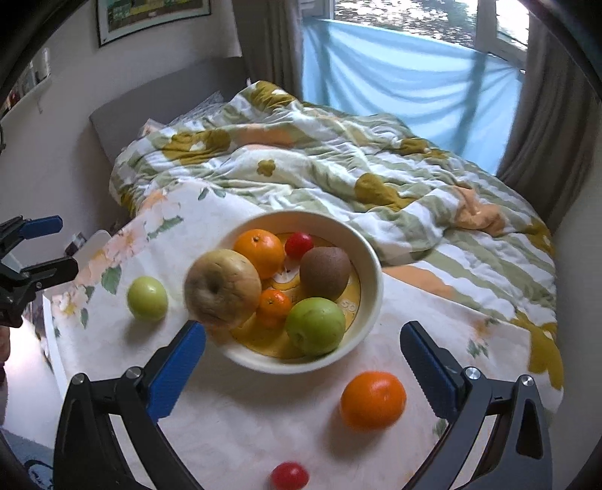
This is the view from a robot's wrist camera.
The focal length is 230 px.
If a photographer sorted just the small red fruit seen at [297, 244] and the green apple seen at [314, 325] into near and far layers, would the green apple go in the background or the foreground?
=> the foreground
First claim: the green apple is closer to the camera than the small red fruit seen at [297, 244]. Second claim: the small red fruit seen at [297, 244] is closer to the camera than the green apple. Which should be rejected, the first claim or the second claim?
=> the second claim
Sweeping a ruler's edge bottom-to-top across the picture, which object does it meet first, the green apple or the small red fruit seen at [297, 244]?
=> the green apple
